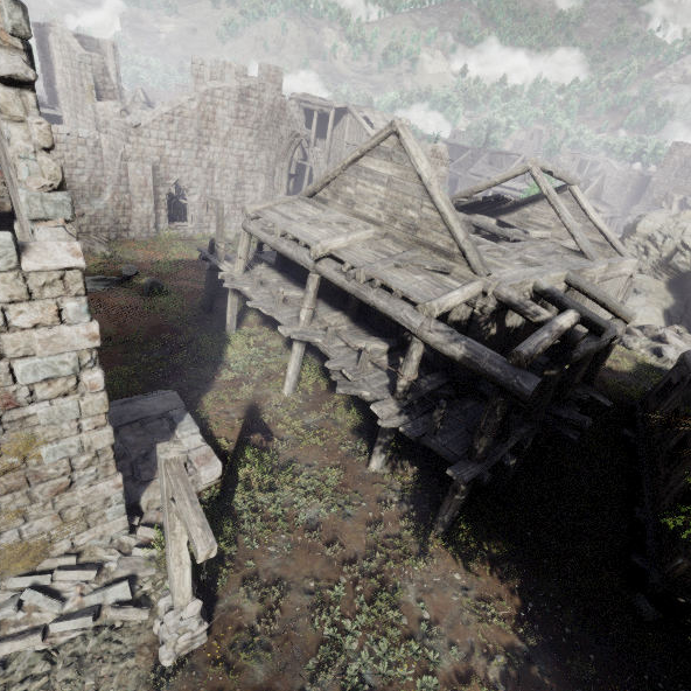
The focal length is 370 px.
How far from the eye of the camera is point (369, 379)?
10494 mm

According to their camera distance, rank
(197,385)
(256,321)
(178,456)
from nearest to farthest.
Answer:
(178,456) < (197,385) < (256,321)

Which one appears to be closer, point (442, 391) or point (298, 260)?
point (442, 391)

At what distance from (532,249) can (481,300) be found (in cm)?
742

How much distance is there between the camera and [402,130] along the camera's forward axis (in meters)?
11.1

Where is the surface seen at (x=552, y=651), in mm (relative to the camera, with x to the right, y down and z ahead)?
(4226, 6251, 7465)

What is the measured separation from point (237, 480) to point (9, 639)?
4.90m

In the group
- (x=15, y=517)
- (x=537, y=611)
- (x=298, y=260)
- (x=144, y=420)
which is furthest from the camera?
(x=298, y=260)

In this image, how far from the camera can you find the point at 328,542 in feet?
29.1

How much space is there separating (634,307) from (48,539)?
29451 mm

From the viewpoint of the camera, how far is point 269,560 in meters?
8.30

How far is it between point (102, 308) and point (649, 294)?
32.2 meters

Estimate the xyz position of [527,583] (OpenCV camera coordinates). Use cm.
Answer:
(427, 559, 865)

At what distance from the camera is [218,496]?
31.2 ft

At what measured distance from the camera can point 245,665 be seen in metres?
6.60

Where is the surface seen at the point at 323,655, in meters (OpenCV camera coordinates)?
(-0.40, 5.80, 6.86)

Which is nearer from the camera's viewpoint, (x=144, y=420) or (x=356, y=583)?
(x=356, y=583)

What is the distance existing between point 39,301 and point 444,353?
7.37m

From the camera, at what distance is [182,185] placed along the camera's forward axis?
26404 millimetres

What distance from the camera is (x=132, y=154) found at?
2342cm

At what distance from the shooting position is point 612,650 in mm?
7630

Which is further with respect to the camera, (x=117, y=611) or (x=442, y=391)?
(x=442, y=391)

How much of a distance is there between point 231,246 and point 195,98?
9279 mm
